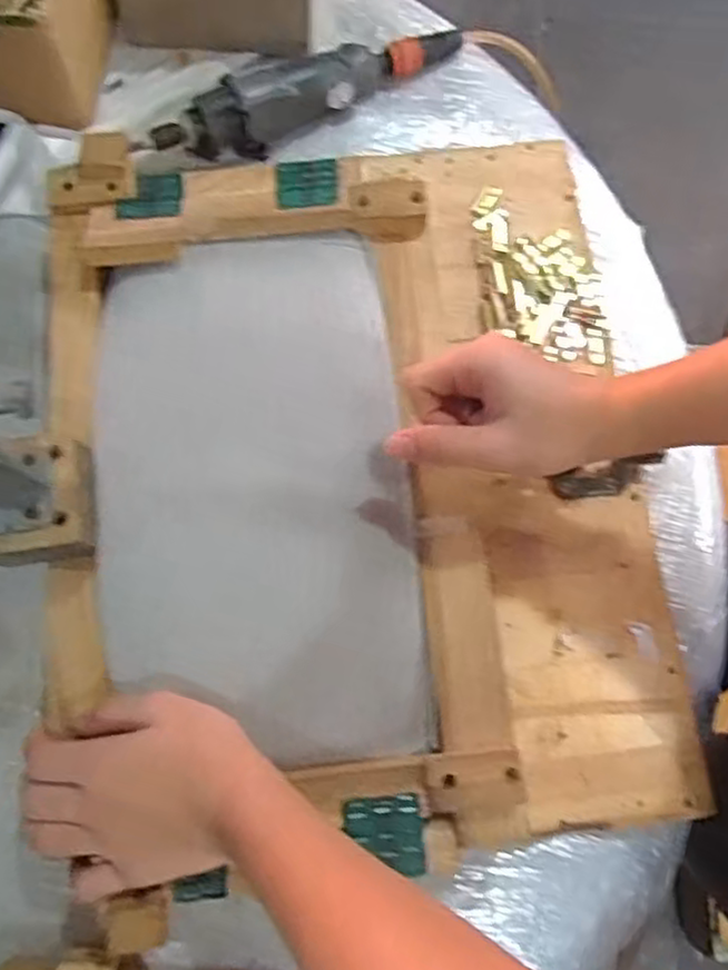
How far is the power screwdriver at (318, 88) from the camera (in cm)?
63.2
